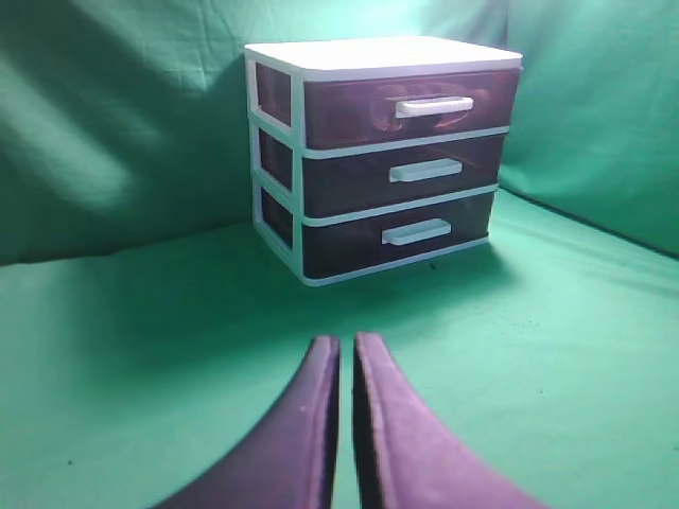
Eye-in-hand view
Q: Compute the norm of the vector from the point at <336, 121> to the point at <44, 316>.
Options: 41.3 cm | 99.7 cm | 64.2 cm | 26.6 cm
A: 41.3 cm
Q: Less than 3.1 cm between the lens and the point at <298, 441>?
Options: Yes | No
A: No
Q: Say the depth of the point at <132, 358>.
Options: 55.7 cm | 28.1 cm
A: 55.7 cm
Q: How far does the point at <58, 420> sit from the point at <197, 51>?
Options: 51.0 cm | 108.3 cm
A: 51.0 cm
